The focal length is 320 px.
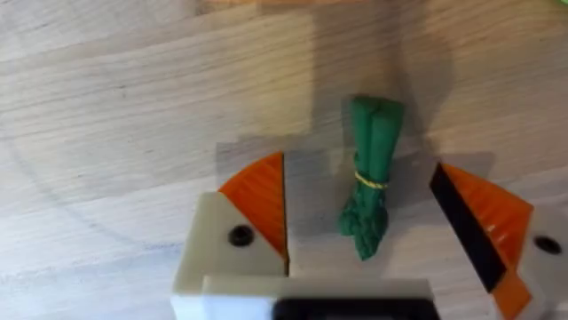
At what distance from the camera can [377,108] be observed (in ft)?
0.582

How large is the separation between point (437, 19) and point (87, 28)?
0.604 feet

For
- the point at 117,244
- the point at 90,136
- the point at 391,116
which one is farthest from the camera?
the point at 117,244

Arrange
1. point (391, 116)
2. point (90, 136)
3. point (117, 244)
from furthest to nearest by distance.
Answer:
point (117, 244)
point (90, 136)
point (391, 116)

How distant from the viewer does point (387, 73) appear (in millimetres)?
183

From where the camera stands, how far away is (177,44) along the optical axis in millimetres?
174

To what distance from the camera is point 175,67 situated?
7.03 inches

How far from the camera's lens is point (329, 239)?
9.23 inches

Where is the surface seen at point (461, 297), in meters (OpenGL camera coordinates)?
(0.148, -0.109, -0.264)

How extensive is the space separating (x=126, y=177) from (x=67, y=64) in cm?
7.2

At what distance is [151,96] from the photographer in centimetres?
18.5

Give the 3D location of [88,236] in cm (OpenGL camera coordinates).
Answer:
(-13.6, -5.2, -22.7)

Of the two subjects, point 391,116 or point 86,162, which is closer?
point 391,116

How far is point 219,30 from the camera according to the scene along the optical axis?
0.171 metres

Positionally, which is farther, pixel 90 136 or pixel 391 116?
pixel 90 136

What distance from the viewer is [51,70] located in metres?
0.177

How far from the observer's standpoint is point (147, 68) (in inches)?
7.02

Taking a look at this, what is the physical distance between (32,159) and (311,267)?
7.87 inches

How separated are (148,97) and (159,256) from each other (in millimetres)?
119

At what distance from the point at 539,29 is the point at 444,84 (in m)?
0.054

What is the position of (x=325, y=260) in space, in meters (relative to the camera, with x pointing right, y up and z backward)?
(0.033, -0.073, -0.243)

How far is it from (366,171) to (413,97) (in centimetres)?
5.1
